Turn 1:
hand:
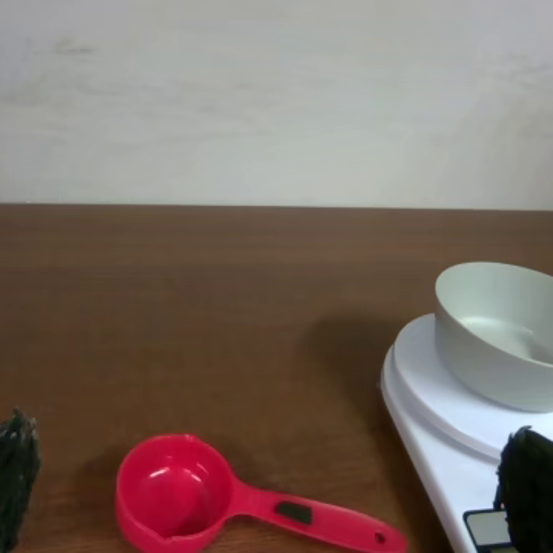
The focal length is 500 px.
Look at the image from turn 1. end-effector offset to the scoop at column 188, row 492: Left: 47 millimetres, then down: 148 millimetres, then forward: 117 millimetres.
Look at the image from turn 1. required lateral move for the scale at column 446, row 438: Right.
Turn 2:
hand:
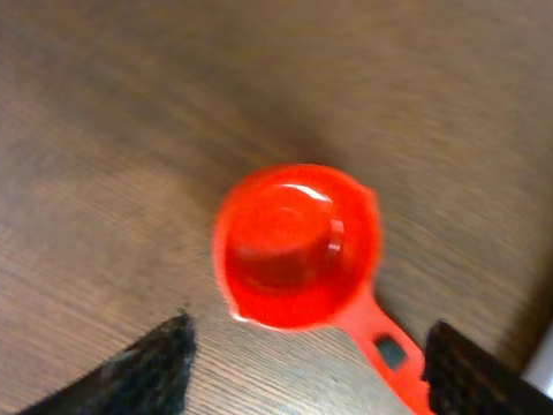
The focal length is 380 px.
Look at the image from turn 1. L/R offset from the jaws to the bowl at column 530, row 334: Right: 188 millimetres.
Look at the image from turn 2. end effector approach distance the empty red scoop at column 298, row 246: 59 millimetres.
